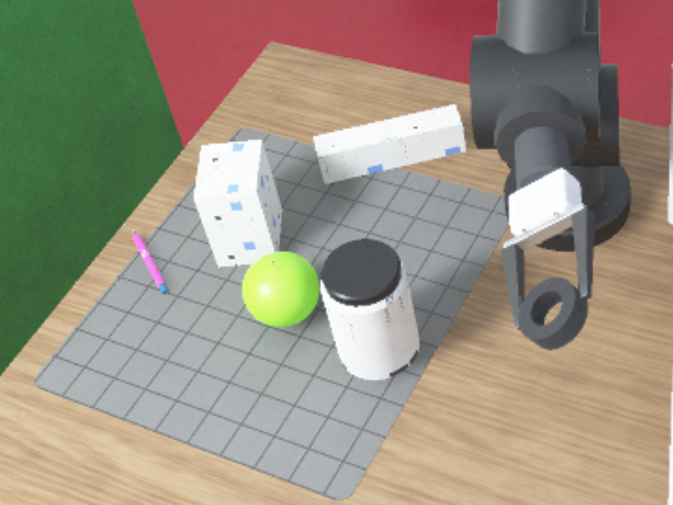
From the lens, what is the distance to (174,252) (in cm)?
150.9

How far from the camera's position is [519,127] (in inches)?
45.42

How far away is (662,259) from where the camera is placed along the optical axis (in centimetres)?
137.7

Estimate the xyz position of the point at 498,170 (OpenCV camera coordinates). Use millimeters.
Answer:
(193, -98, 1511)

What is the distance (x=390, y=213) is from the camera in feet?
4.895

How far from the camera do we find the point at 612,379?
50.62 inches

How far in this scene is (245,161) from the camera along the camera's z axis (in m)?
1.421

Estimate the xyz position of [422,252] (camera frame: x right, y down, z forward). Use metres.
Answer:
(0.097, 0.000, 1.443)

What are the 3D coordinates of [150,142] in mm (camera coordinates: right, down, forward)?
(-281, -168, 1973)

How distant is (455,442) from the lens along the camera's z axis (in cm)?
127.0

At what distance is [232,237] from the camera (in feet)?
4.733

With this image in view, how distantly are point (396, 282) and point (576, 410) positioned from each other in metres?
0.224

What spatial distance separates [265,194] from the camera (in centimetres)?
143.5
